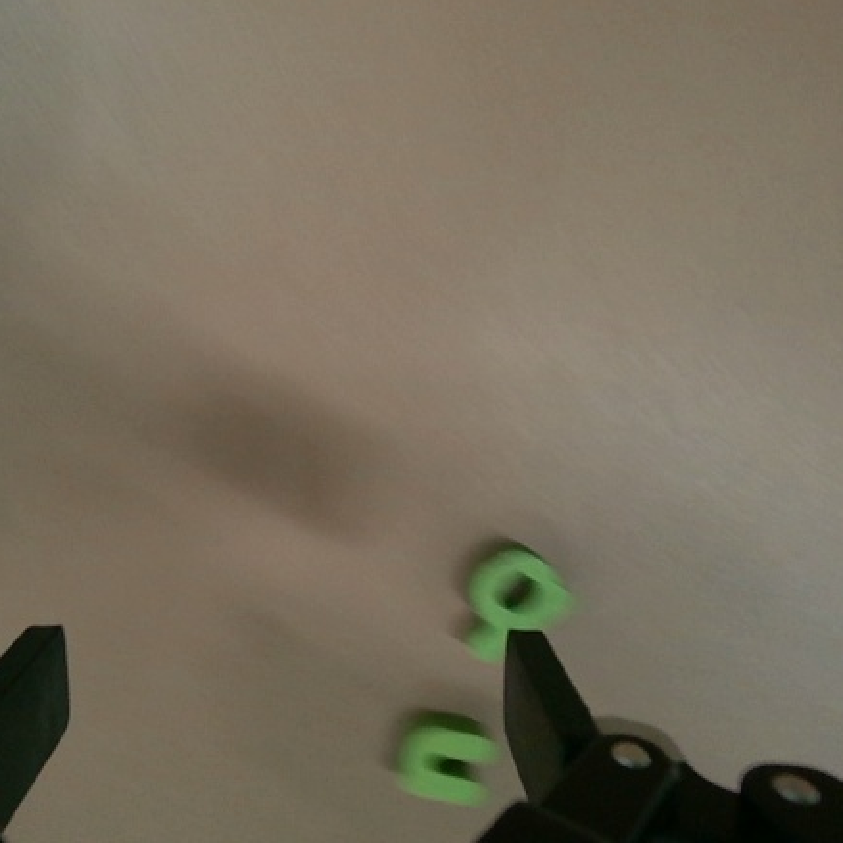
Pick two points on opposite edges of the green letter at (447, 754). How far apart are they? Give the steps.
Actual span ≈ 2.6 cm
Endpoints: (436, 800), (457, 716)
Apparent span = √((457 − 436)² + (800 − 716)²) = 87 px
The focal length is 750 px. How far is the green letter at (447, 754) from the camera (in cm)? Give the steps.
Depth = focal length × actual span / apparent span = 750 × 2.6 / 87 = 22.4 cm
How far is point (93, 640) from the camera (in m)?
0.213
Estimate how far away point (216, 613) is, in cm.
21.4
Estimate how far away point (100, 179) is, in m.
0.192
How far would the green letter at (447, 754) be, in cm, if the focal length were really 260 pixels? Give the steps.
Depth = focal length × actual span / apparent span = 260 × 2.6 / 87 = 7.8 cm
